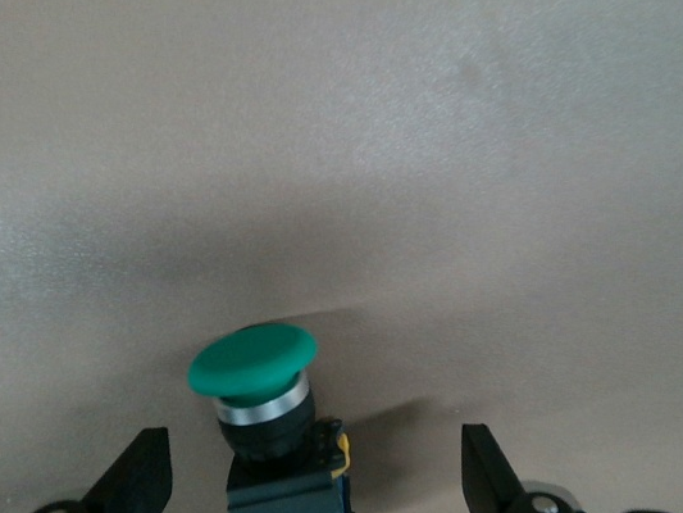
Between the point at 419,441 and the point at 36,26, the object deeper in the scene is the point at 419,441.
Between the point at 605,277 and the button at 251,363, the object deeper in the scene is the point at 605,277.
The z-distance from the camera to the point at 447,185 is 15.7 cm.
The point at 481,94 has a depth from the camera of 15.3 cm.
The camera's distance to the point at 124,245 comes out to 15.7 cm.
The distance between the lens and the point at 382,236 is 15.9 cm.
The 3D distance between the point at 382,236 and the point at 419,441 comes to 7.3 cm.
